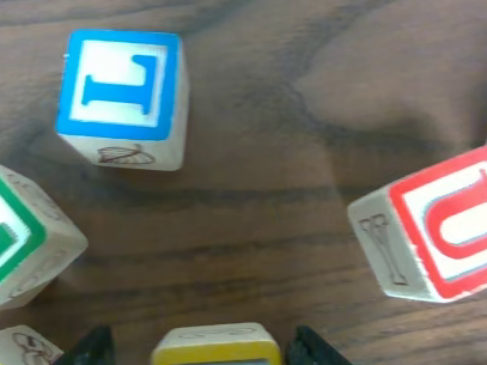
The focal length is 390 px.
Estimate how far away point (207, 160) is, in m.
0.127
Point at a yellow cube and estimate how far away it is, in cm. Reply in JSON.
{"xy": [215, 362], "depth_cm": 8.8}
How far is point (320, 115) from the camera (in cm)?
12.8
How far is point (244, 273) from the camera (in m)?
0.121
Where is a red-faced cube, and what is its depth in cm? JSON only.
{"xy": [452, 236], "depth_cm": 9.0}
